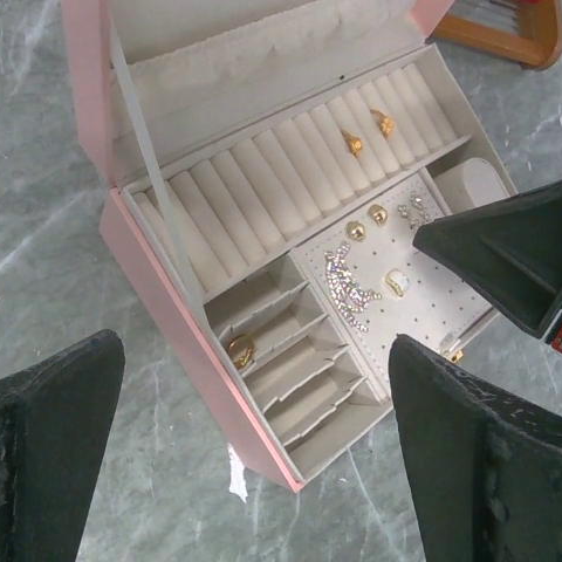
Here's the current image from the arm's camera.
The tiny gold earring stud at (354, 228) is positioned to the gripper's right.
The straight-line distance between the gripper tips and the pink jewellery box at (285, 139) is 7 inches.
Only counting the approach direction, the tiny gold earring stud at (354, 228) is forward of the fingertip plane by 5 inches.
